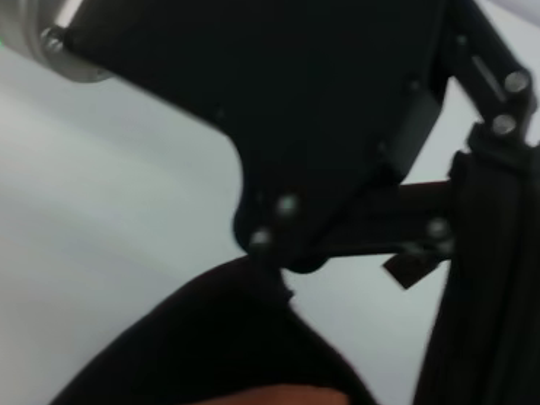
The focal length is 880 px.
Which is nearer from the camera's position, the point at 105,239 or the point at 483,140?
the point at 483,140

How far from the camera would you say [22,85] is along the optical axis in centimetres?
44.3

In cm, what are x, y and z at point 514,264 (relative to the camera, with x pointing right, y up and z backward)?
(5.0, -1.3, -17.7)

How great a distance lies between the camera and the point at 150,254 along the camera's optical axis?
419 millimetres

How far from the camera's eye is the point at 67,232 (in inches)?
15.96

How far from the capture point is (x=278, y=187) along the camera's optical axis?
204 millimetres

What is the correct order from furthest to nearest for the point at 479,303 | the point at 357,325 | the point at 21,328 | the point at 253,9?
1. the point at 357,325
2. the point at 21,328
3. the point at 253,9
4. the point at 479,303

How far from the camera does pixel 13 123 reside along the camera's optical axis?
1.403ft

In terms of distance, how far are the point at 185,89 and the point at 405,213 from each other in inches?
2.46

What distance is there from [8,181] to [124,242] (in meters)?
0.058

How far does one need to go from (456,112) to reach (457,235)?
0.431 metres

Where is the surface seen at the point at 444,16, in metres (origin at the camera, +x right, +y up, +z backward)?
(0.040, 0.042, -0.198)

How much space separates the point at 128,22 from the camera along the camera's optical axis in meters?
0.222

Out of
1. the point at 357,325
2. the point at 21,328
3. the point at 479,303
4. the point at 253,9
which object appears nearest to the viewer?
the point at 479,303

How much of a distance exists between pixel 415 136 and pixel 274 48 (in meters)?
0.039

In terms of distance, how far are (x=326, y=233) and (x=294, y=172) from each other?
16 mm

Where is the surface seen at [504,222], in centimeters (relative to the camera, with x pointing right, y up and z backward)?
(4.8, -0.4, -17.8)

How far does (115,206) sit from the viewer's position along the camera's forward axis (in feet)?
1.396

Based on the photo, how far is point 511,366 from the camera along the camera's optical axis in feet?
0.562

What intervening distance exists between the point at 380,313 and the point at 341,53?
11.04 inches

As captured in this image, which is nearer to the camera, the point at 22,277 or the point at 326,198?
the point at 326,198

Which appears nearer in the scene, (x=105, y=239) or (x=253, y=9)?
(x=253, y=9)

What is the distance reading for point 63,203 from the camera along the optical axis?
16.27 inches
